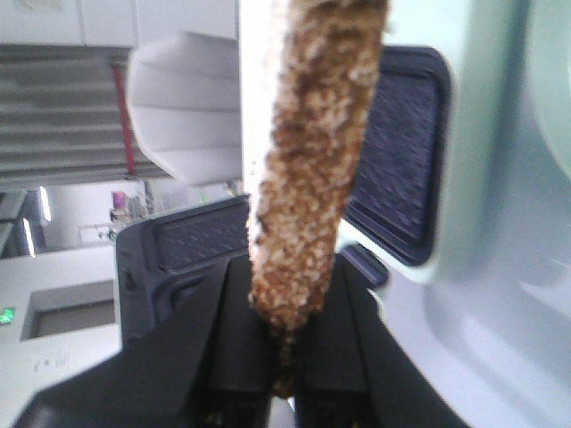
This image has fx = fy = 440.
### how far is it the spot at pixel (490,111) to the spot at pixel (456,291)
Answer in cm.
15.2 cm.

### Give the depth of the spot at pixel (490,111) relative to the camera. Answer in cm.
24.9 cm.

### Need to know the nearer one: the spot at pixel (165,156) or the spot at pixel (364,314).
The spot at pixel (364,314).

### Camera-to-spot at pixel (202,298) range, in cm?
9.2 cm.

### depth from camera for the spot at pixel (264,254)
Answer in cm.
8.2 cm.

